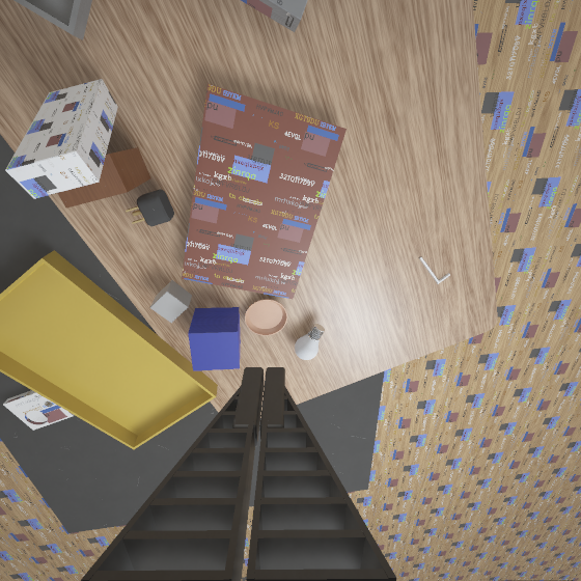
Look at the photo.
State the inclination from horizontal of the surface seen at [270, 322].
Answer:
approx. 1°
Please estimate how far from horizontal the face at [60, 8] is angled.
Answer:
approx. 0°
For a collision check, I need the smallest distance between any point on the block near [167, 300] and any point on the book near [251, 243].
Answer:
approx. 0.019 metres
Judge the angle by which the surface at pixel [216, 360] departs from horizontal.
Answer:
approx. 0°
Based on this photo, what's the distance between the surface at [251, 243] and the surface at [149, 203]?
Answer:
approx. 0.107 metres
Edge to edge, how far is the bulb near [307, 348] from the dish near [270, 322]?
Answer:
approx. 0.028 metres
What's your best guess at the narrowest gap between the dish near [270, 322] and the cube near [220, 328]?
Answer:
approx. 0.007 metres
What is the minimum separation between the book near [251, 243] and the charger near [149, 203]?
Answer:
approx. 0.017 metres
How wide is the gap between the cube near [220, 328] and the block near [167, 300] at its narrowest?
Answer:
approx. 0.015 metres
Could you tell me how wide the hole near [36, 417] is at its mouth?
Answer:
approx. 0.028 metres
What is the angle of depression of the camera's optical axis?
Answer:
approx. 61°
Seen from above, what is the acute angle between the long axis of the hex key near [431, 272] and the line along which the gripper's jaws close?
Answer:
approx. 49°
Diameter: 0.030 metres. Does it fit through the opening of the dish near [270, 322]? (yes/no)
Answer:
yes
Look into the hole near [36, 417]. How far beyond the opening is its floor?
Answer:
approx. 0.004 metres
